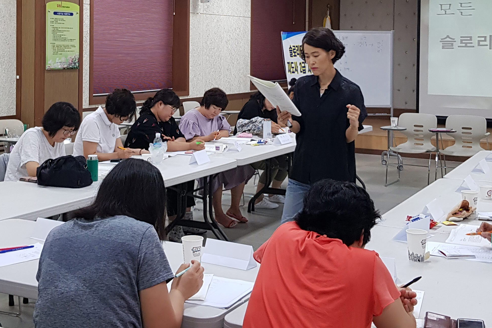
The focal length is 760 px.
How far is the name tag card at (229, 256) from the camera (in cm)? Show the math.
Edges: (202, 253), (256, 262)
Physical span ≈ 21.6 cm
Apparent span = √((256 − 202)² + (262 − 253)²) = 55 px
Depth = focal length × physical span / apparent span = 760 × 21.6 / 55 = 298.5 cm
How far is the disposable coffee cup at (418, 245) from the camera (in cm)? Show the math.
Edges: (417, 228), (416, 261)
Physical span ≈ 13.3 cm
Apparent span = √((417 − 416)² + (261 − 228)²) = 33 px
Depth = focal length × physical span / apparent span = 760 × 13.3 / 33 = 306.3 cm
